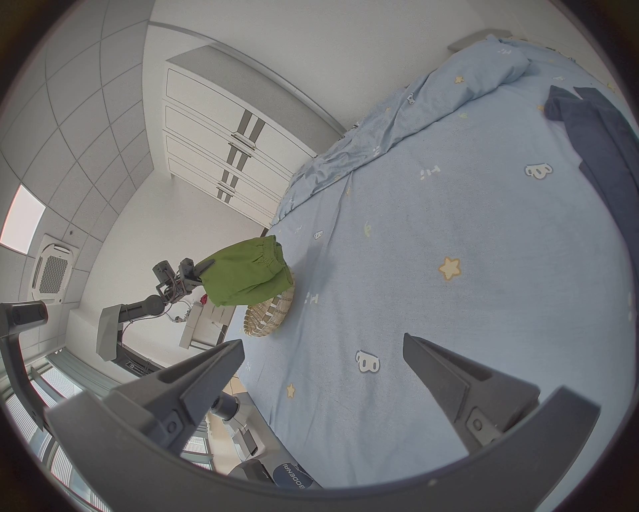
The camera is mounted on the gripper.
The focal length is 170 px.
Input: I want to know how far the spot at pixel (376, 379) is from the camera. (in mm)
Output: 227 millimeters.
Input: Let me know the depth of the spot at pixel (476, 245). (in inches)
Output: 8 inches.
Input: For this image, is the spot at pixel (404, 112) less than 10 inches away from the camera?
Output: No.
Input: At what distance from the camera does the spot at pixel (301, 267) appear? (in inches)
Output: 23 inches.
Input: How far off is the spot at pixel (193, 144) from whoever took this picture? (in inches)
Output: 51 inches.
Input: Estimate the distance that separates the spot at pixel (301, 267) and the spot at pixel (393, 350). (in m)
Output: 0.42 meters.
